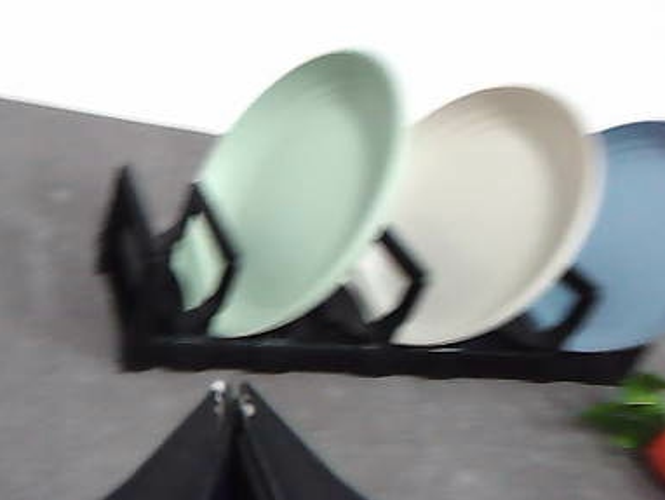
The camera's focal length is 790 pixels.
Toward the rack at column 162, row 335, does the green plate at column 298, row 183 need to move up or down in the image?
Down.
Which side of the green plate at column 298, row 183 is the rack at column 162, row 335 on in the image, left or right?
Left.
